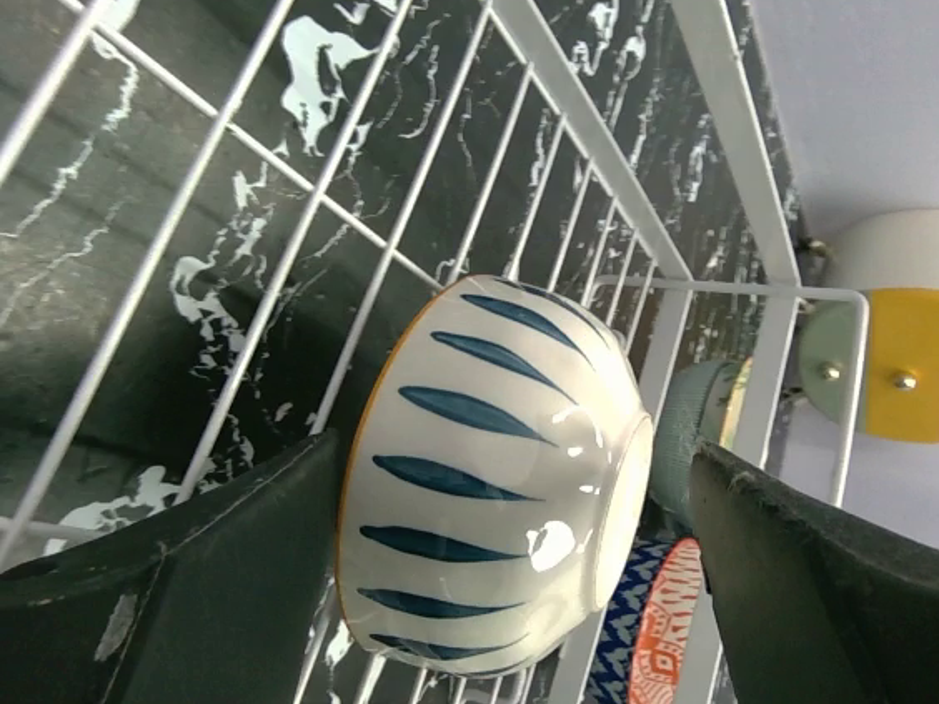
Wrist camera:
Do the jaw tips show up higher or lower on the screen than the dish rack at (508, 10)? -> lower
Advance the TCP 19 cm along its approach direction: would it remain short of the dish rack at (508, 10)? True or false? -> false
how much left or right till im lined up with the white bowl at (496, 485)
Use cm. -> left: 0.3 cm
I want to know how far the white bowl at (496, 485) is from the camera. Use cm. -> 13.3 cm
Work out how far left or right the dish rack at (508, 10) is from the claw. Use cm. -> left: 0.3 cm
